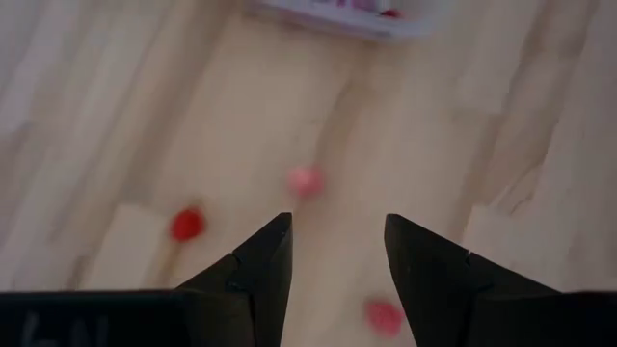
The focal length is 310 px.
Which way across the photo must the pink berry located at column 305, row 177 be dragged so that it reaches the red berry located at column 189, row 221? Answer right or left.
Left
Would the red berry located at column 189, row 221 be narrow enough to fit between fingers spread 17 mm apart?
No
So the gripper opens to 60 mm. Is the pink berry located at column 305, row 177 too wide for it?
No
